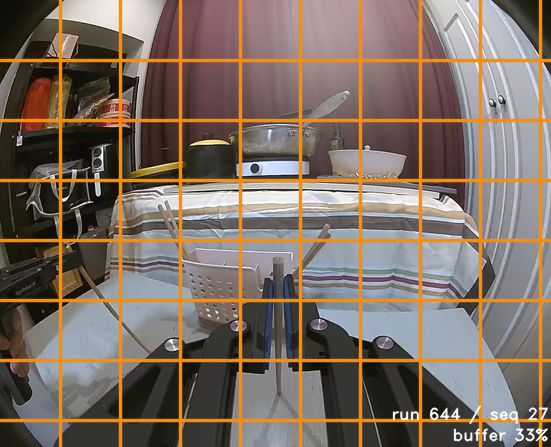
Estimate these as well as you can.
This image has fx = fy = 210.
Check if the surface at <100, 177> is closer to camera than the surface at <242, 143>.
No
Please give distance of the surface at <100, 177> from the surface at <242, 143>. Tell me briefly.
approx 76.7 centimetres
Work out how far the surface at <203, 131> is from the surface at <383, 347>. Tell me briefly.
120.2 centimetres or so.
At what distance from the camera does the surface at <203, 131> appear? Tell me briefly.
About 101.0 centimetres.
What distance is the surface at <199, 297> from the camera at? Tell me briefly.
Close to 34.8 centimetres.
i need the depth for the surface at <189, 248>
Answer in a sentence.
The camera is 59.4 centimetres from the surface at <189, 248>.
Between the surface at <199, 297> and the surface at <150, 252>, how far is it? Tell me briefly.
43.1 centimetres or so.
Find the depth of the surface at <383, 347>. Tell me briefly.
Somewhere near 6.2 centimetres.
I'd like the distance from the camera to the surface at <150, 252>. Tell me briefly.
Around 64.4 centimetres.
